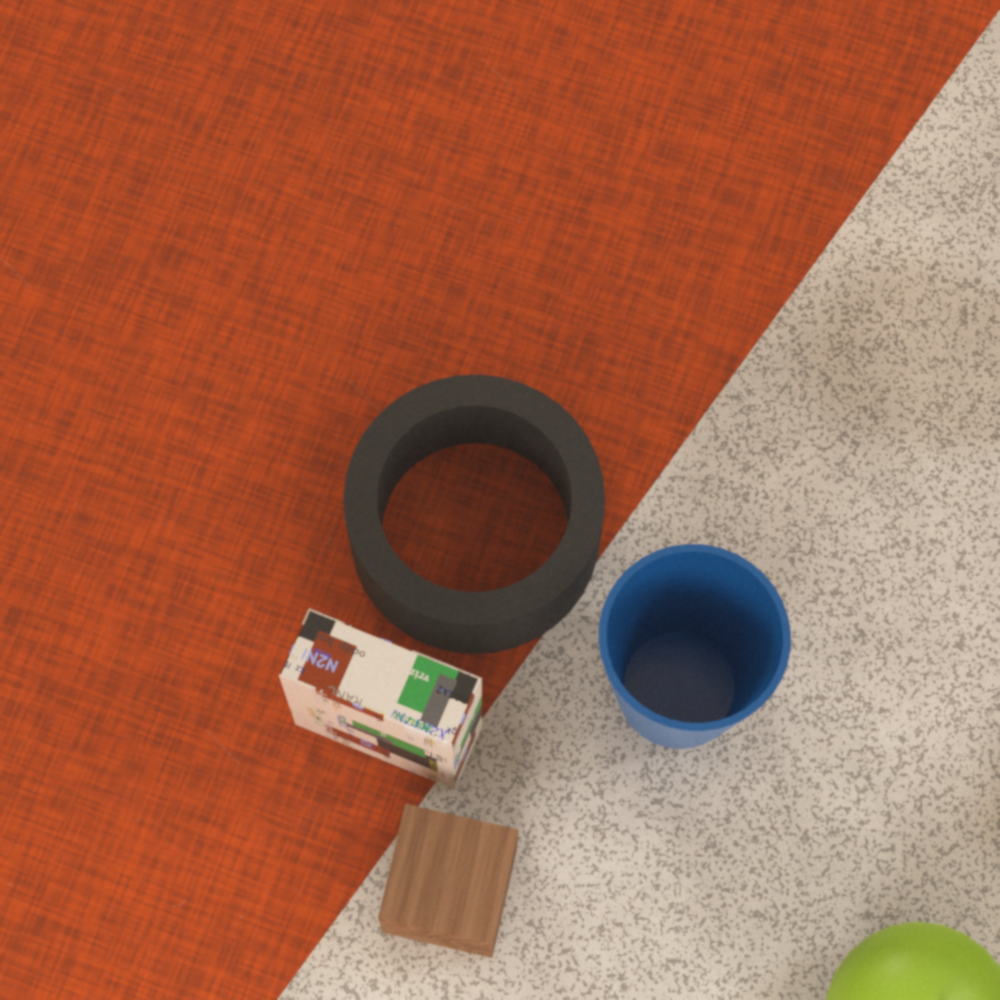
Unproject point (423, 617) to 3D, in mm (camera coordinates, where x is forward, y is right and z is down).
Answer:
(1007, -29, 45)

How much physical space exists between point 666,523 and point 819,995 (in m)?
0.198

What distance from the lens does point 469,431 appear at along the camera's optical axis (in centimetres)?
105.9

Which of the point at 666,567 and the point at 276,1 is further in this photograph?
the point at 276,1

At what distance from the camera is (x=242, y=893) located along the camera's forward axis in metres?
1.020

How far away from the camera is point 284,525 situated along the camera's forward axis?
106.4cm

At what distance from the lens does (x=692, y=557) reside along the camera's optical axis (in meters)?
0.978

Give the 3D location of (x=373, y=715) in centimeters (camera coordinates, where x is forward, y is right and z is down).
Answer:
(95.6, -4.6, 7.9)

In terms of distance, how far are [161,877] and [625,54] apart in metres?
0.401

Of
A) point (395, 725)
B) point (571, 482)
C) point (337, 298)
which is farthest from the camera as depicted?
point (337, 298)

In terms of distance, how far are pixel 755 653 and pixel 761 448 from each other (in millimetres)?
106

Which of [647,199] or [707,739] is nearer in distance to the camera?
[707,739]

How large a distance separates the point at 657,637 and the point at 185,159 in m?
0.288

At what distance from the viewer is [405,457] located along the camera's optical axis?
1.052 m

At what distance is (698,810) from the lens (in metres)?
1.030

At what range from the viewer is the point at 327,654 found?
0.958 m

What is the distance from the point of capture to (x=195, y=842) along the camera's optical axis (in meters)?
1.026
